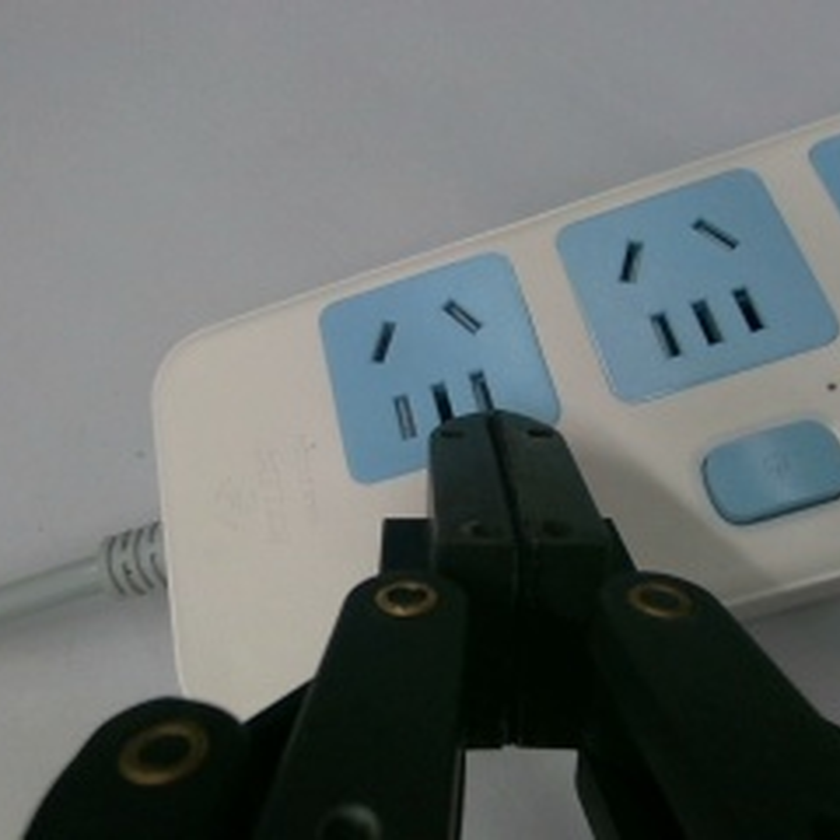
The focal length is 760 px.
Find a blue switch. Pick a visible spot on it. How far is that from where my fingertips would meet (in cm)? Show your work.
Where the fingertips would meet: at (472, 464), depth ≈ 11.2 cm
Blue switch: at (775, 470), depth ≈ 10.4 cm
Ahead = object depth − fingertip depth = 10.4 − 11.2 = -0.8 cm
Right of the fingertips ≈ 4.1 cm
Down from the fingertips ≈ 0.0 cm
Total distance = √(ahead² + right² + down²) = √((-0.8)² + 4.1² + 0.0²) = 4.2 cm
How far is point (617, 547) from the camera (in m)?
0.086
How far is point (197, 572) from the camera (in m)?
0.120
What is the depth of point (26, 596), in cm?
14.2
